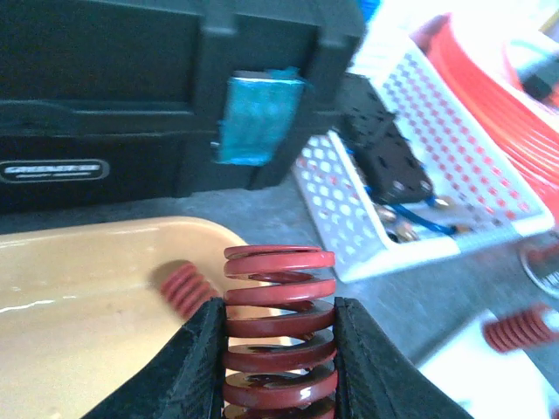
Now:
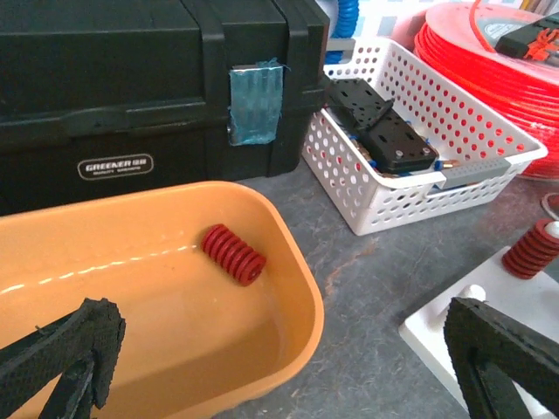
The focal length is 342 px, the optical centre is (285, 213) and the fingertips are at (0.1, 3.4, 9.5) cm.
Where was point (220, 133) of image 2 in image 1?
[202, 144]
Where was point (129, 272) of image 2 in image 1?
[58, 314]
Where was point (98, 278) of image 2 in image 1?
[13, 320]
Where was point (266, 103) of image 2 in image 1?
[270, 122]
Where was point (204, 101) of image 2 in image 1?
[188, 110]
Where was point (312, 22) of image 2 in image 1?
[348, 30]
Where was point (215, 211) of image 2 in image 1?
[182, 248]
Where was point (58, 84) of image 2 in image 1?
out of view
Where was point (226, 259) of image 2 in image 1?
[190, 315]
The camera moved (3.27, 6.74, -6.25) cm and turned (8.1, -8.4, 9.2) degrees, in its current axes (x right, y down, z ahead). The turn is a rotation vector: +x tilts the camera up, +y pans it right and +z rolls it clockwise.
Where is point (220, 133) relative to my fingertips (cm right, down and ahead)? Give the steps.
In image 1: (202, 144)
Lens distortion: small
Without the rotation = (202, 144) rotated by (-8.1, 8.4, -9.2) degrees = (249, 204)
Disparity in y = 204 - 133 = 71 px
Pixels from centre = 204 - 213 = -9 px
Depth = (focal length × move down - pixels from centre × move ahead) / disparity = (342 × 6.74 - (-9) × (-6.25)) / 71 = (2305.08 - 56.25) / 71 = 2248.83 / 71 = 31.7 cm
Right of the camera = (x - centre x) × depth / focal length = (220 - 285) × 31.7 / 342 = -6.0 cm
Down from the camera = (y - centre y) × depth / focal length = (133 - 213) × 31.7 / 342 = -7.4 cm
From the fingertips = (right, down, depth) - fingertips = (-6.0, -7.4, 31.7) - (0.1, 3.4, 9.5) = (-6.1, -10.8, 22.2) cm
Between the fingers? no
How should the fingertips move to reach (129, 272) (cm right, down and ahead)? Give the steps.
In image 1: (58, 314)
Lens distortion: small
Without the rotation = (58, 314) rotated by (-8.1, 8.4, -9.2) degrees = (135, 390)
Disparity in y = 390 - 272 = 118 px
Pixels from centre = 390 - 213 = 177 px
Depth = (focal length × move down - pixels from centre × move ahead) / disparity = (342 × 6.74 - 177 × (-6.25)) / 118 = (2305.08 - (-1106.25)) / 118 = 3411.33 / 118 = 28.9 cm
Right of the camera = (x - centre x) × depth / focal length = (129 - 285) × 28.9 / 342 = -13.2 cm
Down from the camera = (y - centre y) × depth / focal length = (272 - 213) × 28.9 / 342 = 5.0 cm
From the fingertips = (right, down, depth) - fingertips = (-13.2, 5.0, 28.9) - (0.1, 3.4, 9.5) = (-13.3, 1.6, 19.4) cm
Between the fingers? no
